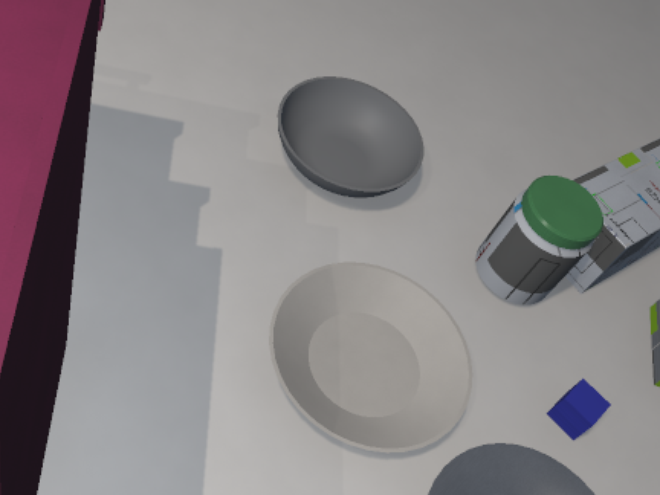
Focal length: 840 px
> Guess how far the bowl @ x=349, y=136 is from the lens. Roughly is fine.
~0.77 m
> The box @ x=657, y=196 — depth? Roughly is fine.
~0.75 m
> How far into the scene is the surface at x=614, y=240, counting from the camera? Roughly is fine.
~0.70 m
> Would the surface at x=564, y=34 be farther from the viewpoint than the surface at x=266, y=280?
Yes
